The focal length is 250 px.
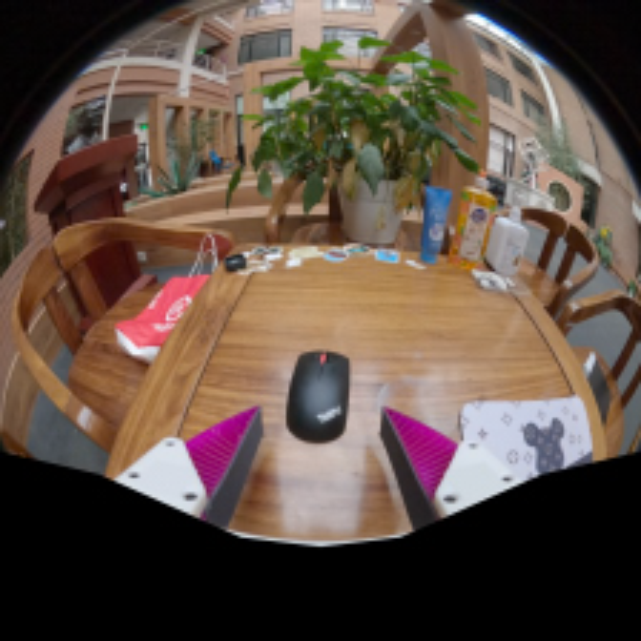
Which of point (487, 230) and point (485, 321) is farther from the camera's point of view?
point (487, 230)

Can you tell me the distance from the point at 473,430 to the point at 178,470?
0.828ft

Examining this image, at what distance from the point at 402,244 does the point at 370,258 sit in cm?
58.8

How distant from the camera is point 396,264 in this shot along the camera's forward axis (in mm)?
471

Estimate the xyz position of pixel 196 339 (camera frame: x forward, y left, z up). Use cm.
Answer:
(30.3, 16.6, -2.6)

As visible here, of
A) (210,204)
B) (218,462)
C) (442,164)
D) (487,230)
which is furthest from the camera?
(210,204)

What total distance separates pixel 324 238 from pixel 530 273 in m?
1.026

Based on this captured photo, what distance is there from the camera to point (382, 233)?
35.15 inches

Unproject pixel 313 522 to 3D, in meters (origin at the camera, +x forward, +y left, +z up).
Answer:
(0.146, 0.006, -0.157)

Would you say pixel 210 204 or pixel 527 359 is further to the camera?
pixel 210 204

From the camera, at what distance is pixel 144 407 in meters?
0.213

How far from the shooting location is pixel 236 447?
0.357 feet

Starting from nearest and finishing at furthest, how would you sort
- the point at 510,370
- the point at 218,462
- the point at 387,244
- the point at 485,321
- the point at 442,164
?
the point at 218,462
the point at 510,370
the point at 485,321
the point at 387,244
the point at 442,164

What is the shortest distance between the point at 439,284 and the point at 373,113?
73.5 centimetres

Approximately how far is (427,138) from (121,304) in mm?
1203

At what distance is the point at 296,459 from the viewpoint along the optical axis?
0.192 m

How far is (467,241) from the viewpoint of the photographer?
1.438ft

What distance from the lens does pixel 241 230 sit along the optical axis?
1465mm

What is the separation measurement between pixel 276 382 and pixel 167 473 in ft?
0.614

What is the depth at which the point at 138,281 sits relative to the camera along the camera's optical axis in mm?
1332

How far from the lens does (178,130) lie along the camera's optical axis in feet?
11.940

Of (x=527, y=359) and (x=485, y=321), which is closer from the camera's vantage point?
(x=527, y=359)

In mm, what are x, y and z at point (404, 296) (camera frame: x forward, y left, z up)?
(386, -135, 38)
